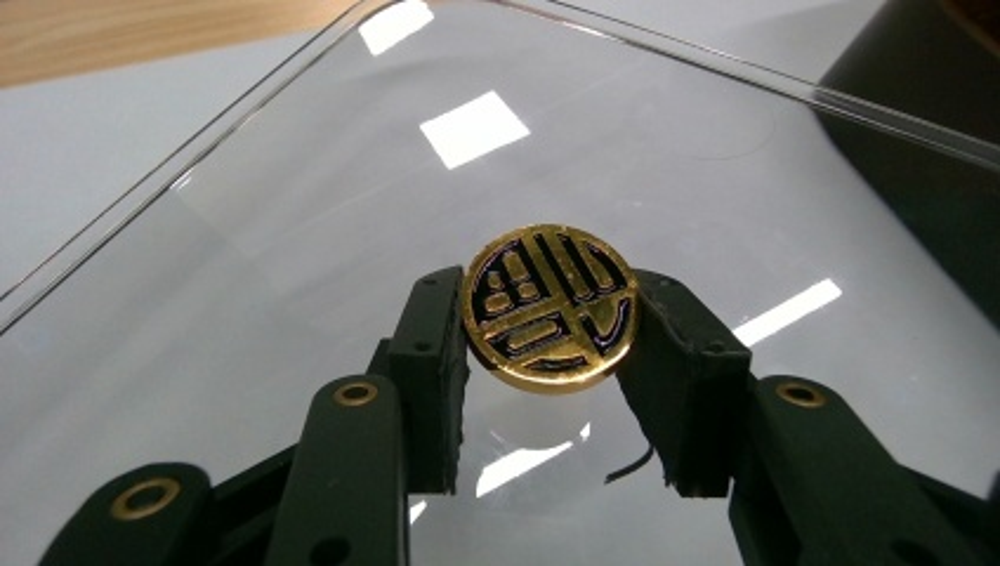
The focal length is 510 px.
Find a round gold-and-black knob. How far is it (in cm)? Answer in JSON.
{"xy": [553, 305], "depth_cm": 9.4}
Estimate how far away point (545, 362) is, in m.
0.089
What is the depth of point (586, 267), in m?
0.098
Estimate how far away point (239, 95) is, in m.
0.218
